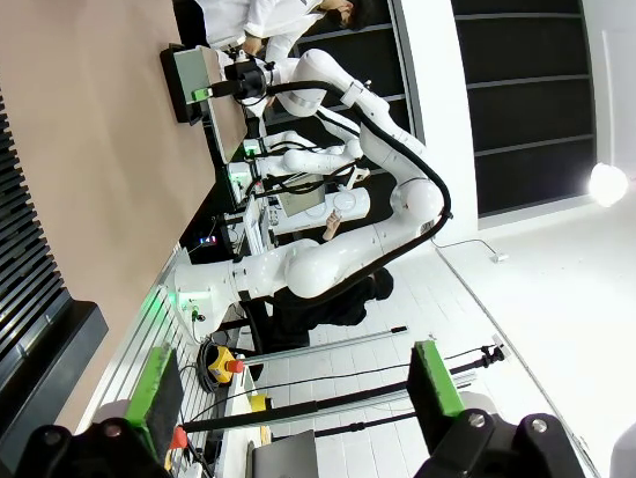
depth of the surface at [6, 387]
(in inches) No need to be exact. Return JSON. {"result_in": 8}
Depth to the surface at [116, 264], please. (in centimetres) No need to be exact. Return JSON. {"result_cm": 46}
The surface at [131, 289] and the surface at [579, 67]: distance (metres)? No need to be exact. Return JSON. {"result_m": 6.32}
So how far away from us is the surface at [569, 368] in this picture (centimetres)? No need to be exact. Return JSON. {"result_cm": 307}
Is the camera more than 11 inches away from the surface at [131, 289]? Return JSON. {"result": true}
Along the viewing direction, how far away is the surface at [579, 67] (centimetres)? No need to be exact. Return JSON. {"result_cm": 476}
